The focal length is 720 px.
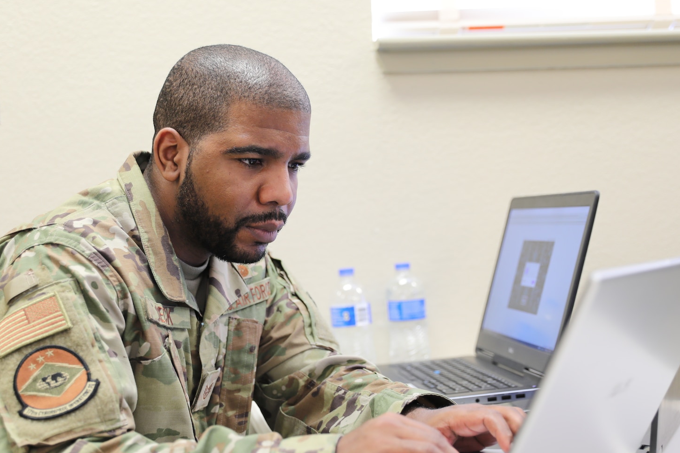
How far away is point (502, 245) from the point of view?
5.76ft

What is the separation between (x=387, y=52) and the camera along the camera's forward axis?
181 centimetres

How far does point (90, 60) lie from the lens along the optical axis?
66.4 inches

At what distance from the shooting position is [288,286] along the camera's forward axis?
4.26ft

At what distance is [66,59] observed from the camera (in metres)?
1.68

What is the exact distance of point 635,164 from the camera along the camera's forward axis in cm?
193

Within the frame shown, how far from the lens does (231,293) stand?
1135mm

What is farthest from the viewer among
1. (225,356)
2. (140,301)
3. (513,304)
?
(513,304)

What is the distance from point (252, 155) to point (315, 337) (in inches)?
14.7

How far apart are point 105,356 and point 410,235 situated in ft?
3.83

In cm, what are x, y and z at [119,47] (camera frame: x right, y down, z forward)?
(-52, -43, 170)

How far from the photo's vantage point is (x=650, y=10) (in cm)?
194

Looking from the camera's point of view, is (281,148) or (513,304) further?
(513,304)

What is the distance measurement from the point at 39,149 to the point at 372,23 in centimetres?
86

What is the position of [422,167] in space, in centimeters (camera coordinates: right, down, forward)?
(20, -15, 184)

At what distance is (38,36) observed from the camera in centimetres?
167

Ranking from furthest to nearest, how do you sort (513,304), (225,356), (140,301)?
(513,304), (225,356), (140,301)

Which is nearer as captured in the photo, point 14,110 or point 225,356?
point 225,356

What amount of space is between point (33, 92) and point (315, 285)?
0.82 metres

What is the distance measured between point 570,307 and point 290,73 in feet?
2.28

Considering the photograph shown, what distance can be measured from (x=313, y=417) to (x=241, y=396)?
118mm

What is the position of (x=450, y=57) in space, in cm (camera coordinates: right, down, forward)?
(27, -42, 184)

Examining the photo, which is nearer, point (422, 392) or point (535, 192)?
point (422, 392)
